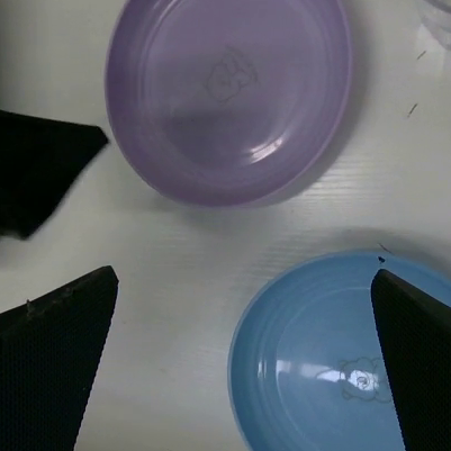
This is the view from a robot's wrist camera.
### Which side of the photo is the blue plate @ 310,396 not on, right or left?
left

### If something struck the blue plate @ 310,396 on its right as seen in the photo, would the blue plate @ 310,396 move toward the middle or the edge of the frame?
the middle

